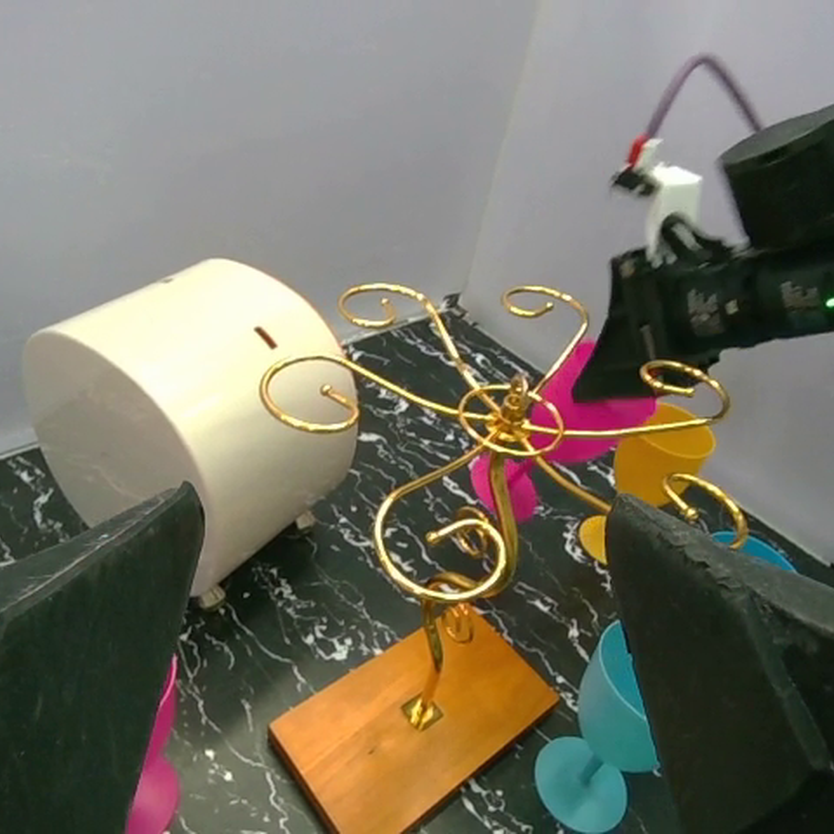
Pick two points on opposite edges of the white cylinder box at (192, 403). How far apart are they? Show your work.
Real span ~ 22.3 cm
Edge pixels: (144, 288), (255, 549)
Apparent span = sqrt((255 - 144)**2 + (549 - 288)**2) = 284 px
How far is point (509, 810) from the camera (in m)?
0.512
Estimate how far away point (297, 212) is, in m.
0.832
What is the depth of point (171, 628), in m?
0.134
